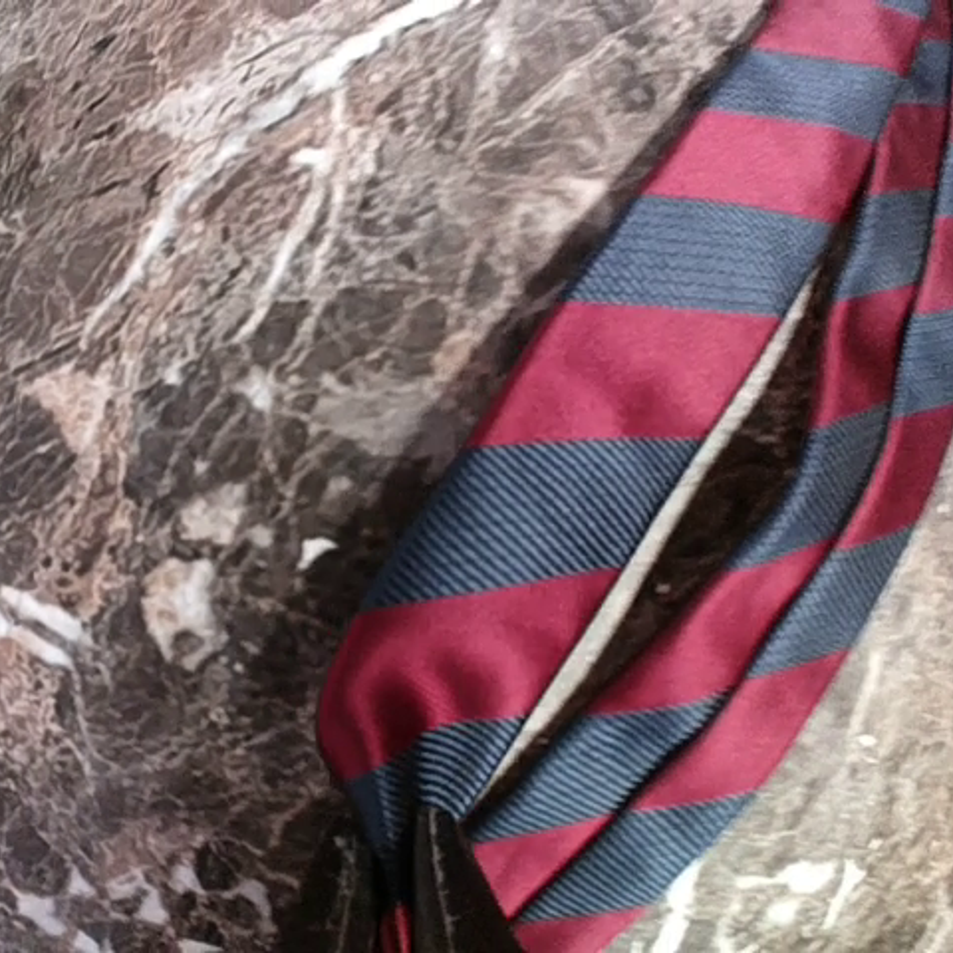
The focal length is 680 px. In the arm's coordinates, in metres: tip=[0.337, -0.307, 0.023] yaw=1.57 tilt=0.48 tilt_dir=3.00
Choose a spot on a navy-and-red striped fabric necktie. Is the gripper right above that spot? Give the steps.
Navy-and-red striped fabric necktie: pixel (860, 110)
Spot straight below the gripper: (394, 840)
Error right in the picture ≈ 0.102 m
Error up in the picture ≈ 0.131 m
Picture right, in the arm's axes = (cos(yaw), sin(yaw)) = (cos(1.57), sin(1.57)) = (0.001, 1.000)
Picture up, in the arm's axes = (-sin(yaw), cos(yaw)) = (-1.000, 0.001)
Move = error right · picture right + error up · picture up = 0.102 · (0.001, 1.000) + 0.131 · (-1.000, 0.001) = (-0.131, 0.102) m
New position = tip + move = (0.337, -0.307) + (-0.131, 0.102) = (0.206, -0.205) m
Distance to move = √((-0.131)² + 0.102²) = 0.166 m
Lined up (within 0.02 m)? 0.166 ≥ 0.02, so no
